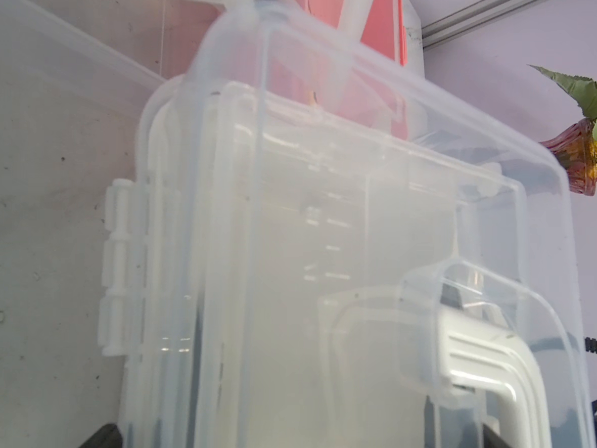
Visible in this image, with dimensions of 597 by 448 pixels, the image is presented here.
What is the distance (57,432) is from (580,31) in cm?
83.3

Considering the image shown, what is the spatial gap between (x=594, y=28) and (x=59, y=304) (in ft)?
2.684

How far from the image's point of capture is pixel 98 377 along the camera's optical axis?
0.132m

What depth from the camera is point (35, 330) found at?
118mm

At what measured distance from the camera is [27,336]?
116 mm

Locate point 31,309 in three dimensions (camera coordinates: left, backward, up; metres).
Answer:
(0.094, -0.117, -0.029)

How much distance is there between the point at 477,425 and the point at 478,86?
0.721 metres

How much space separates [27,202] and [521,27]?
2.610 ft

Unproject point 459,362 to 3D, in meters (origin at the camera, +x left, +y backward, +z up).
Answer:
(-0.039, -0.081, -0.032)

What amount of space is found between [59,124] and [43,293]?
5.9cm

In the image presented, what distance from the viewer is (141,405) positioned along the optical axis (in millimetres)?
77

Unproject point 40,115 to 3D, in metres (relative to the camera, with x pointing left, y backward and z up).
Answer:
(0.094, -0.126, 0.036)

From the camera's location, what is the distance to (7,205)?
0.116 meters

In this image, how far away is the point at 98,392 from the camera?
0.430 ft

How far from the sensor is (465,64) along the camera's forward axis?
68.7cm

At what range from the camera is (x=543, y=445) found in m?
0.086

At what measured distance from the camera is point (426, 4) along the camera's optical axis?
664 millimetres

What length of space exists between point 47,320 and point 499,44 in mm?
792
